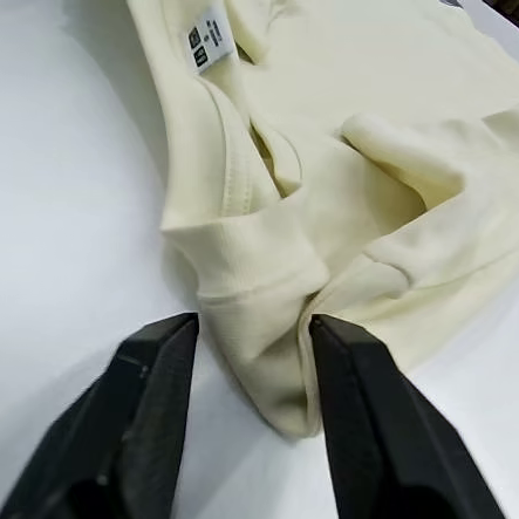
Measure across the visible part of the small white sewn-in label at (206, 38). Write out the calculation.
Real span: about 1.9 cm
Edges: (188, 52), (229, 23)
Span in the image = sqrt((229 - 188)^2 + (52 - 23)^2) = 50 px
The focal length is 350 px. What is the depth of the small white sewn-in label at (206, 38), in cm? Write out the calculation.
Distance = focal length * real span / span in the image = 350 * 1.9 / 50 = 13.3 cm
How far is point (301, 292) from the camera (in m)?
0.100
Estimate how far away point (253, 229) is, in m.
0.097
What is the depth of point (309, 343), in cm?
9.9
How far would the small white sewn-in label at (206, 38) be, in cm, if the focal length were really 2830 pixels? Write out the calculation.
Distance = focal length * real span / span in the image = 2830 * 1.9 / 50 = 107.5 cm
